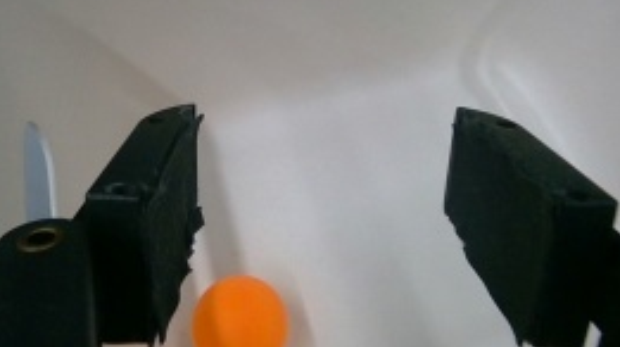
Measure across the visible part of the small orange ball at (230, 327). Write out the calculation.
True size ≈ 4.2 cm
Opposite edges: (191, 327), (288, 327)
Size in the image = 288 − 191 = 97 px
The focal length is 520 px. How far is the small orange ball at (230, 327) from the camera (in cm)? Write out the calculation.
Depth = focal length × true size / size in the image = 520 × 4.2 / 97 = 22.5 cm
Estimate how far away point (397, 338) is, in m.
0.235
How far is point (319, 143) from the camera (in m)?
0.286
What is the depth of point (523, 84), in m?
0.290
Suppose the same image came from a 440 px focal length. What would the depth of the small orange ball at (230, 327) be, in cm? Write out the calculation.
Depth = focal length × true size / size in the image = 440 × 4.2 / 97 = 19.1 cm
